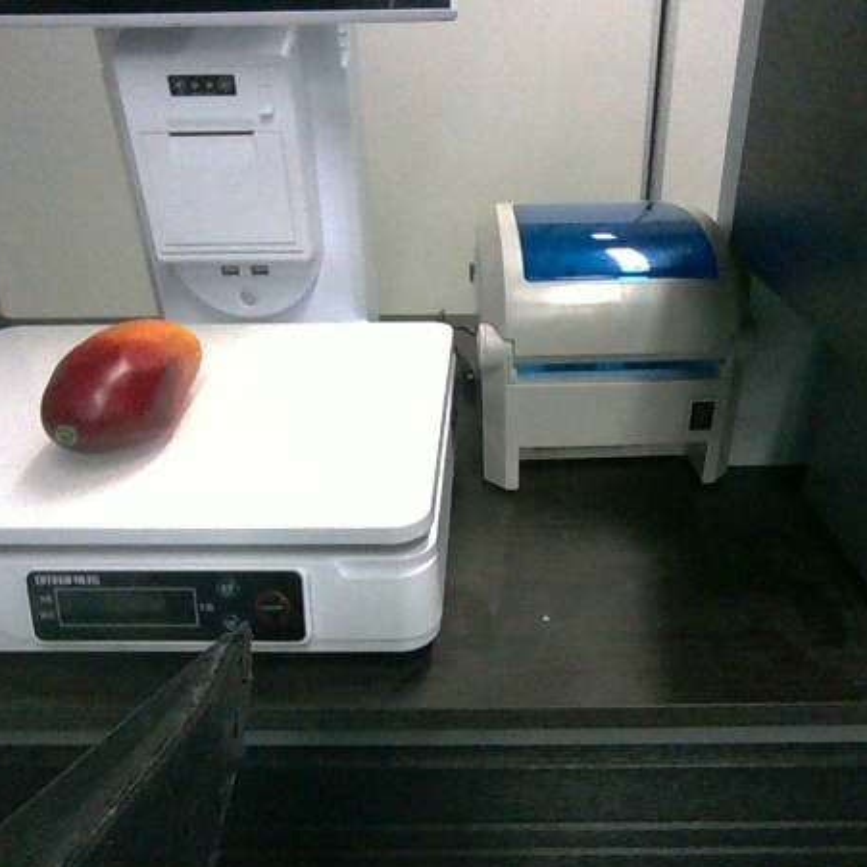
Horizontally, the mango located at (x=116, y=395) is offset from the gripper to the left.
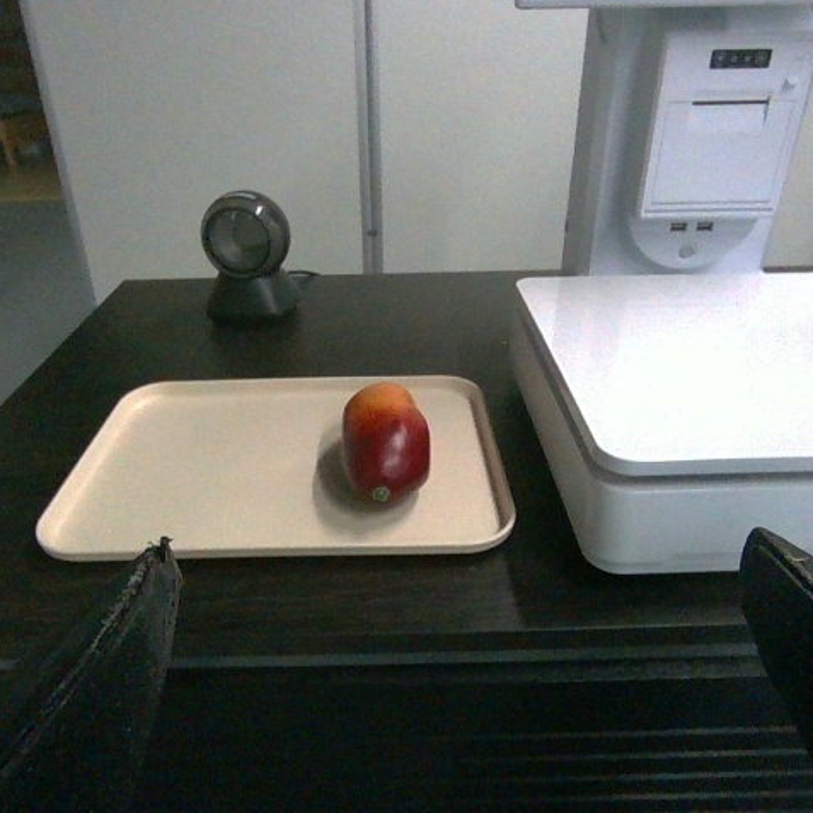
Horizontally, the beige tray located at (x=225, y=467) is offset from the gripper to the left.
